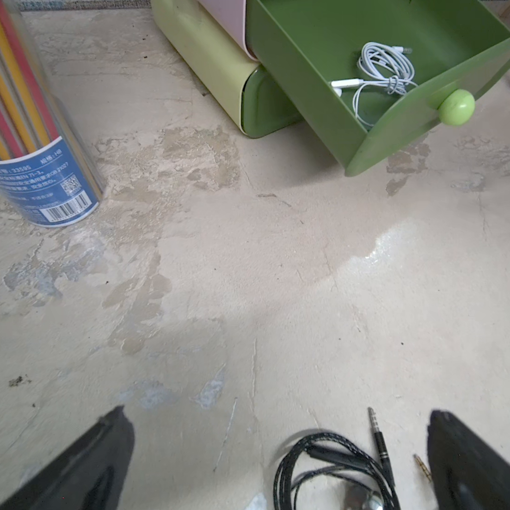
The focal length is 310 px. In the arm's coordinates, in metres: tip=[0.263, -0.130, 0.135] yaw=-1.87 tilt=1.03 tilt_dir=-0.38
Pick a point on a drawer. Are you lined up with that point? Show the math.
Drawer: pixel (320, 45)
Where the gripper would land if lowered vertically: (258, 442)
Offset right in the image ≈ 0.036 m
Offset up in the image ≈ 0.272 m
Image right, in the arm's axes = (cos(yaw), sin(yaw)) = (cos(-1.87), sin(-1.87)) = (-0.295, -0.956)
Image up, in the arm's axes = (-sin(yaw), cos(yaw)) = (0.956, -0.295)
Move = offset right × image right + offset up × image up = 0.036 × (-0.295, -0.956) + 0.272 × (0.956, -0.295) = (0.249, -0.115) m
Goal = tip + move = (0.263, -0.130) + (0.249, -0.115) = (0.512, -0.245) m
Distance to move = √(0.249² + (-0.115)²) = 0.274 m
Lined up (within 0.02 m)? 0.274 ≥ 0.02, so no
